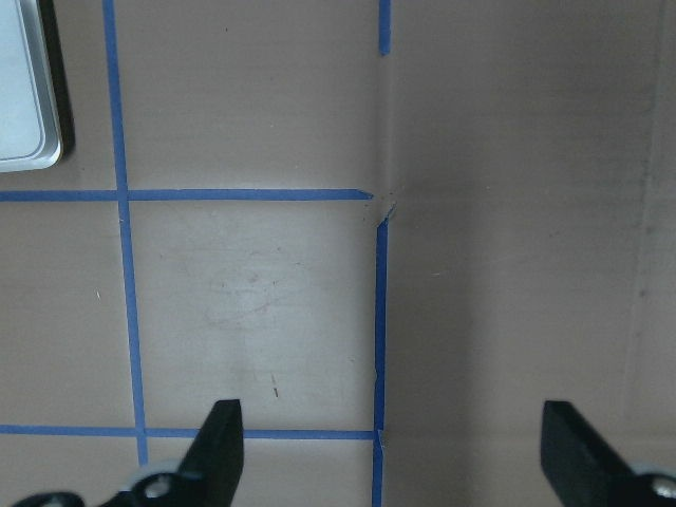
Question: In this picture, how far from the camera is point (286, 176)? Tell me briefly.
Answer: About 452 millimeters from the camera.

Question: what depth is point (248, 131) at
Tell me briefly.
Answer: 443 millimeters from the camera.

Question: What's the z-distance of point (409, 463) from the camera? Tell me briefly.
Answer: About 511 millimeters from the camera.

